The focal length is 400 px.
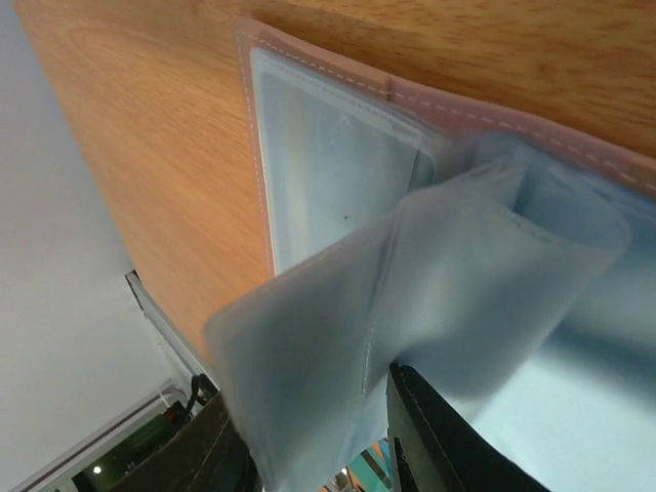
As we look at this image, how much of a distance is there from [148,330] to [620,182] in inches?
29.26

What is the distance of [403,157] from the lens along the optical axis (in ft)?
0.269

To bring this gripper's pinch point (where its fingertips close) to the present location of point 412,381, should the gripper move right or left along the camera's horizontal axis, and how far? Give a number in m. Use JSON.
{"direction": "right", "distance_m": 0.017}

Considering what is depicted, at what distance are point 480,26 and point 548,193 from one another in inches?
1.20

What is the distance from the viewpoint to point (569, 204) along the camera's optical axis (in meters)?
0.065

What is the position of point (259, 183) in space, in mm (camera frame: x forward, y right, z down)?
(154, -25, -23)

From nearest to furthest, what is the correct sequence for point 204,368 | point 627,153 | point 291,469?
1. point 627,153
2. point 291,469
3. point 204,368

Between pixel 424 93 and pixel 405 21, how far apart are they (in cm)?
1.4

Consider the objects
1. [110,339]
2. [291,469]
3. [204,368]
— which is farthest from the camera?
[110,339]

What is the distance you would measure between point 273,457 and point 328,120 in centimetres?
7.4

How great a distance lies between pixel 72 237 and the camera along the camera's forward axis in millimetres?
524

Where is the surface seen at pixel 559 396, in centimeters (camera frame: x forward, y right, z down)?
(8.5, 5.0, 3.3)

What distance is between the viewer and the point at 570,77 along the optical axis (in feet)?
0.201

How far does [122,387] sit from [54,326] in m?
0.207

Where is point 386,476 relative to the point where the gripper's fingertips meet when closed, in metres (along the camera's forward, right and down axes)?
(0.107, 0.031, 0.084)

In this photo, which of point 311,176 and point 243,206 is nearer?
point 311,176

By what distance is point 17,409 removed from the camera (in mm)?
589

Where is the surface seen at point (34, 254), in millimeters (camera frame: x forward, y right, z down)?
(500, -365, 14)

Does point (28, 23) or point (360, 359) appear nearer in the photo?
point (360, 359)

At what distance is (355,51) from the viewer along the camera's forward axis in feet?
0.294

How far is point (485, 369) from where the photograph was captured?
0.303ft

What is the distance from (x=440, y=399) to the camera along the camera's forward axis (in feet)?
0.241

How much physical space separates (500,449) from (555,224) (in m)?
0.077

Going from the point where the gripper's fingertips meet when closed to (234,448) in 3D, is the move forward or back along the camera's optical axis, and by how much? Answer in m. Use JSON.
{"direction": "back", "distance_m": 0.028}

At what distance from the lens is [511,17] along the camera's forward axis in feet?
0.208

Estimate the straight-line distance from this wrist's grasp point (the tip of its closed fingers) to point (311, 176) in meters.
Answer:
0.054

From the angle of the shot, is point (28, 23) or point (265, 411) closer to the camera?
point (265, 411)
